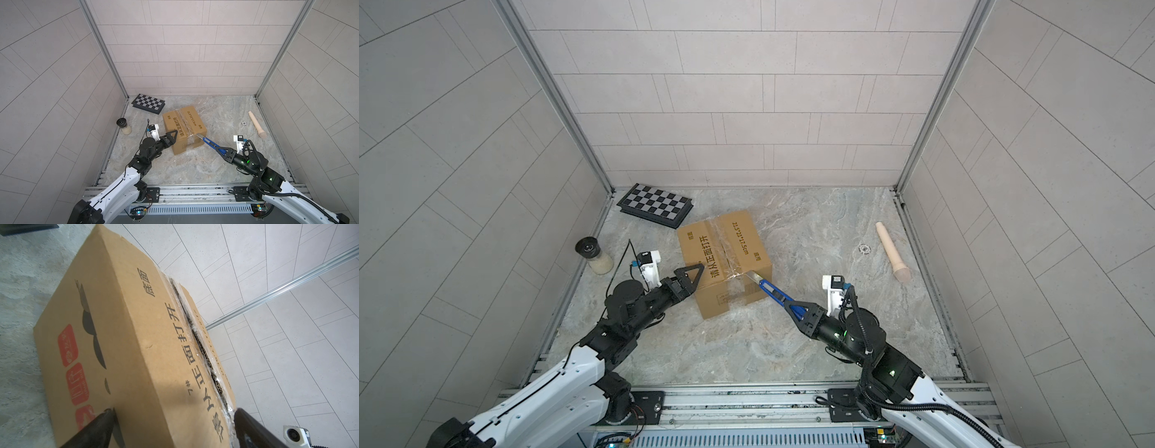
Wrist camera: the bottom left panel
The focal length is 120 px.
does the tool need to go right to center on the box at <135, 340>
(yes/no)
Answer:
no
